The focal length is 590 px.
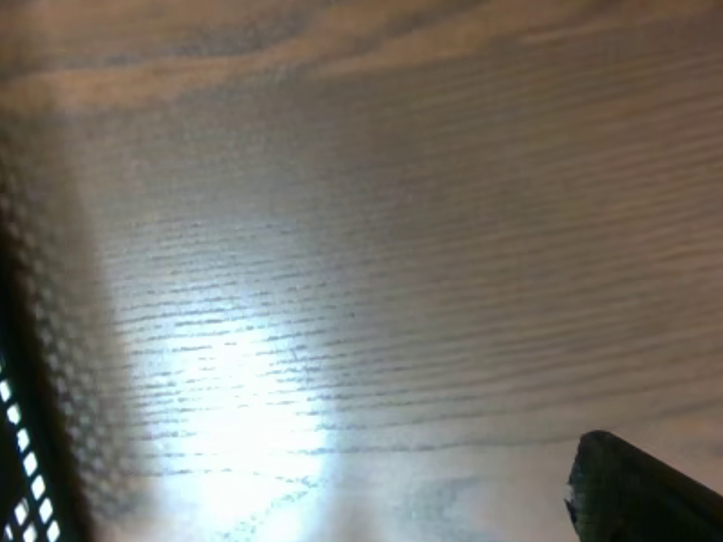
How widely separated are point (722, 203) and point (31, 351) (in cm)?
29.1

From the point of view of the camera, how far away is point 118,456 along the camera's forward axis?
0.268 metres

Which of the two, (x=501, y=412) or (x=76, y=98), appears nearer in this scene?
(x=76, y=98)

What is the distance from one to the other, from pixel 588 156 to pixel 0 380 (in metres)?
0.250

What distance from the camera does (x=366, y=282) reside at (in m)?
0.243

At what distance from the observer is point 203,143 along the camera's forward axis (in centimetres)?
22.4

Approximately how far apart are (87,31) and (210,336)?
0.434 ft

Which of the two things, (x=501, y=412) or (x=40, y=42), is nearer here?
(x=40, y=42)

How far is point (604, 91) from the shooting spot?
222mm

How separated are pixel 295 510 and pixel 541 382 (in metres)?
0.127

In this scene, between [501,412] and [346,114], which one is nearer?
[346,114]

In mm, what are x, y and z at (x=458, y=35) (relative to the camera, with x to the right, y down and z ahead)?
(34, -85, 215)

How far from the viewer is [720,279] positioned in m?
0.245

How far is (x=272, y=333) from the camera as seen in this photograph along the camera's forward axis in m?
0.249

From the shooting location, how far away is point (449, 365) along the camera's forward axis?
0.255m

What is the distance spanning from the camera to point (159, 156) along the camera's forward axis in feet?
0.739

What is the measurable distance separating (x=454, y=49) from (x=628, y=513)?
6.83 inches

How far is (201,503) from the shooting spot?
10.86 inches

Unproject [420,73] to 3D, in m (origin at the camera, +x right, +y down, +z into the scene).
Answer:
(0.021, -0.073, 0.218)

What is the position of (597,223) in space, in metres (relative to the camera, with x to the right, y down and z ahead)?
(0.090, -0.019, 0.237)

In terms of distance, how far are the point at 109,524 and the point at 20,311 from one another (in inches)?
4.59
